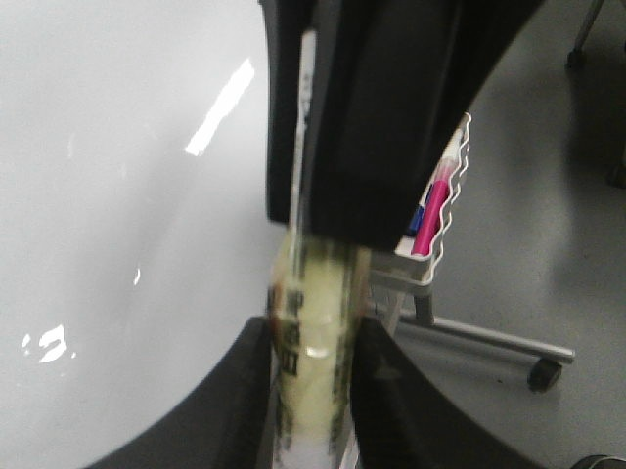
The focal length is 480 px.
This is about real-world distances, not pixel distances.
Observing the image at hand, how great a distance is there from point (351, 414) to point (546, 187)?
1328 mm

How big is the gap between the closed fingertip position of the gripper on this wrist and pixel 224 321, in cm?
12.6

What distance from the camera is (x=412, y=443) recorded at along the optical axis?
6.7 cm

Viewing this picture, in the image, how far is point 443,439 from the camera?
0.227 feet

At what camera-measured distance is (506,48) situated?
0.109 m

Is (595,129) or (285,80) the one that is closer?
(285,80)

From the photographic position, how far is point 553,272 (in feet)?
3.720

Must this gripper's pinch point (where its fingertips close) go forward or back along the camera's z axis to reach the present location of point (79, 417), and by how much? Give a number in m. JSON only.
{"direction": "forward", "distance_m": 0.079}

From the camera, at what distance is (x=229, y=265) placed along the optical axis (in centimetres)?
24.0

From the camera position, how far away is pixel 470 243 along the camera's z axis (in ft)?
4.002

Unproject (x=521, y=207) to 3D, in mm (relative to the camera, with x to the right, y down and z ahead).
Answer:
(538, -19, 1254)

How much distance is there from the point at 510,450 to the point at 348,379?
3.7 centimetres

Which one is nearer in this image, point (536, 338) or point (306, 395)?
point (306, 395)

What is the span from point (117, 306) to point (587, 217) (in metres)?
1.249

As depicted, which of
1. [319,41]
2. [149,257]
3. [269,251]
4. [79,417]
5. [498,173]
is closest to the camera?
[319,41]

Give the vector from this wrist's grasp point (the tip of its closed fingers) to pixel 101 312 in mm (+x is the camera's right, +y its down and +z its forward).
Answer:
(-91, 9, 94)

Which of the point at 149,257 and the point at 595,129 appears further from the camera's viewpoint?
the point at 595,129

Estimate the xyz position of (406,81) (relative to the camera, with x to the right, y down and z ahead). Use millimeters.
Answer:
(18, -26, 93)

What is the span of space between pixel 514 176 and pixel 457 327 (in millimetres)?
477

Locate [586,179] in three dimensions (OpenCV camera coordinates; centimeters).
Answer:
(71.0, -9.3, 126.8)

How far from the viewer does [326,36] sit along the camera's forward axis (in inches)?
3.55

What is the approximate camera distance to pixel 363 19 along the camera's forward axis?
0.086 meters

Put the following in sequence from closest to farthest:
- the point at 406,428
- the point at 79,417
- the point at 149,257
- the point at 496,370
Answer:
the point at 406,428 → the point at 79,417 → the point at 149,257 → the point at 496,370

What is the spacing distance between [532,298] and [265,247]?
1018 millimetres

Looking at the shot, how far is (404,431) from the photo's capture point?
7.0cm

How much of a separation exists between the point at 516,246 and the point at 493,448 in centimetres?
121.9

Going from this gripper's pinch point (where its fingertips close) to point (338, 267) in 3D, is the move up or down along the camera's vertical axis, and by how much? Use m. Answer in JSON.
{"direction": "up", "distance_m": 0.023}
